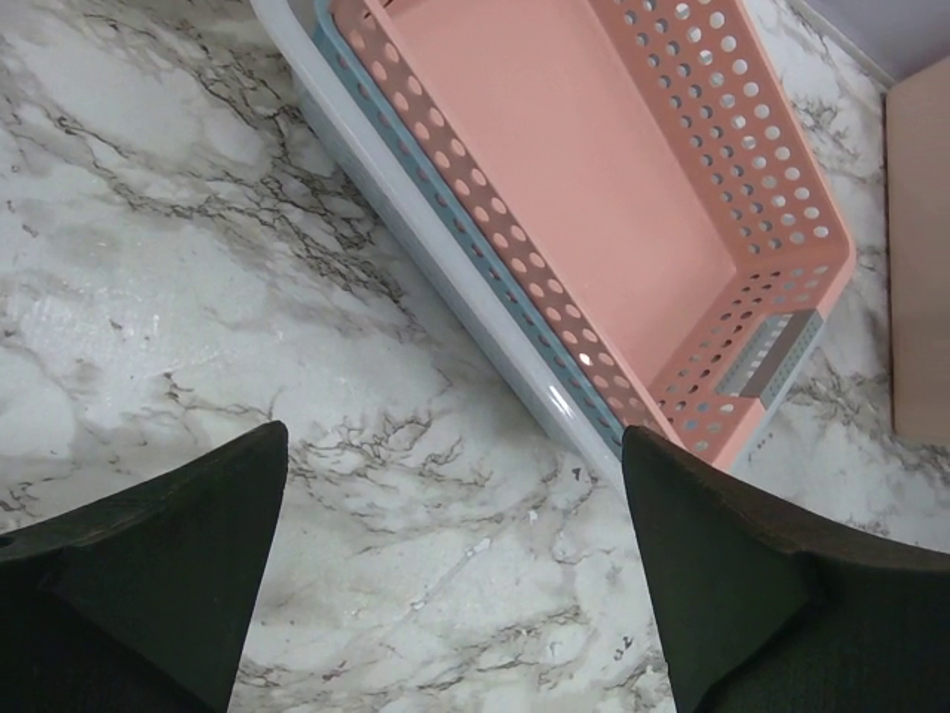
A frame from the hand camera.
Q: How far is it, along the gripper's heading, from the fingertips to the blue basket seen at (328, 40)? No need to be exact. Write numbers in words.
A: Seventeen centimetres.
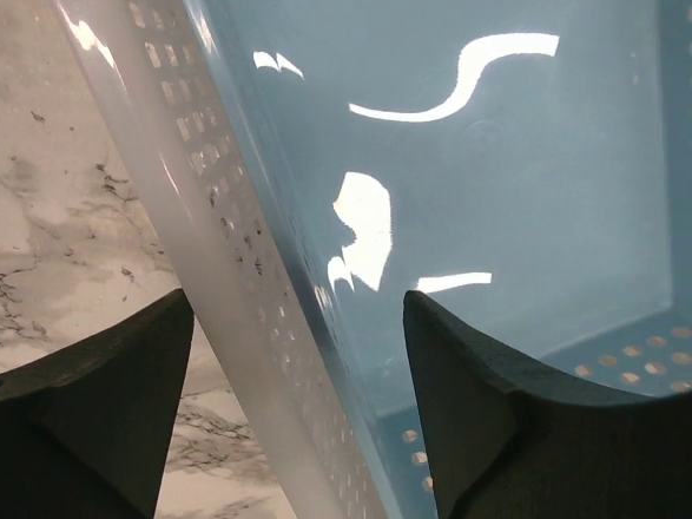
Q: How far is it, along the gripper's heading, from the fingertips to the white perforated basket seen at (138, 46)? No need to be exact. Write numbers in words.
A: Three centimetres.
